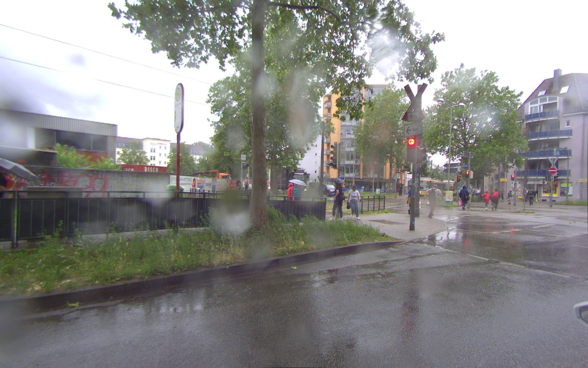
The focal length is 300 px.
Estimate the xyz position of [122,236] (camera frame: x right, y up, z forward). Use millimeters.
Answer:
(-3644, -1009, 6311)

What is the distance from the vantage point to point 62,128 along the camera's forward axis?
61.8 ft

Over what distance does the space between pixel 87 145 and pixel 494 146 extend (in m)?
39.4

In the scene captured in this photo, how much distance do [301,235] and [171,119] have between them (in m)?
4.25

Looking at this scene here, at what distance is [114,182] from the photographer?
16.3 metres

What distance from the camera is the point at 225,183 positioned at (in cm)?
3762

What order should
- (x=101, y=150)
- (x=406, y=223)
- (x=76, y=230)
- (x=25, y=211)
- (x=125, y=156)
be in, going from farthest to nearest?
1. (x=125, y=156)
2. (x=101, y=150)
3. (x=406, y=223)
4. (x=25, y=211)
5. (x=76, y=230)

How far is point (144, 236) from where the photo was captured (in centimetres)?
578

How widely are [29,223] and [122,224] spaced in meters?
1.48

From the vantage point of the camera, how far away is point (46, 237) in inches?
219

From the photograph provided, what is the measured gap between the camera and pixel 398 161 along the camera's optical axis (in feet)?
35.5

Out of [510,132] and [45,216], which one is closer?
[45,216]

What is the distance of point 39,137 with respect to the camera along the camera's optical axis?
834 inches

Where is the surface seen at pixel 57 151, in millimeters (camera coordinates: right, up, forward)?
(-12140, 1668, 15319)

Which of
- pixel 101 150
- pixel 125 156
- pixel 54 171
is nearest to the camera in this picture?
pixel 54 171

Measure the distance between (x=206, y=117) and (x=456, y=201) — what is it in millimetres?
21214

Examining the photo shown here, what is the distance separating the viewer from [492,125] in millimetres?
34960

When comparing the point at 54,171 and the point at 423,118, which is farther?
the point at 54,171

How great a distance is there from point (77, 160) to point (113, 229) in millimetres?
12844

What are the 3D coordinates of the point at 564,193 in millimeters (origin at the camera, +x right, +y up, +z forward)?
(38053, -1070, 42690)

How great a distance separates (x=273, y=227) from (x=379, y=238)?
294 centimetres

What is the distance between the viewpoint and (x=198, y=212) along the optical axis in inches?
263
